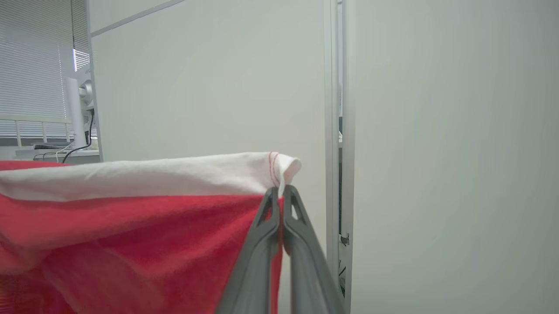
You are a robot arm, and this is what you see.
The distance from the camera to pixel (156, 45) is 0.754 metres.
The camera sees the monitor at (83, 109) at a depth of 1.037 metres.
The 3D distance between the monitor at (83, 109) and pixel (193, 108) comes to 0.755 metres.
